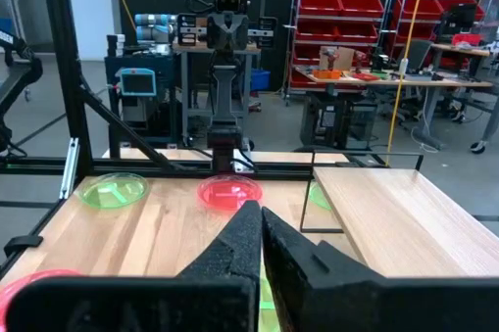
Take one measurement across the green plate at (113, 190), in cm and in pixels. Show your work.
Actual size ≈ 16.1 cm
Edges: (77, 190), (146, 190)
Size in the image = 146 - 77 = 69 px
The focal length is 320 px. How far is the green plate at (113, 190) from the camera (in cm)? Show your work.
Depth = focal length × actual size / size in the image = 320 × 16.1 / 69 = 74.7 cm
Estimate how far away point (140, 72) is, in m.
2.487
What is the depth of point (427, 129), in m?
3.288
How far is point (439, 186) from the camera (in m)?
2.473
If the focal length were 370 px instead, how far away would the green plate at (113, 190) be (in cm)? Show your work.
Depth = focal length × actual size / size in the image = 370 × 16.1 / 69 = 86.3 cm
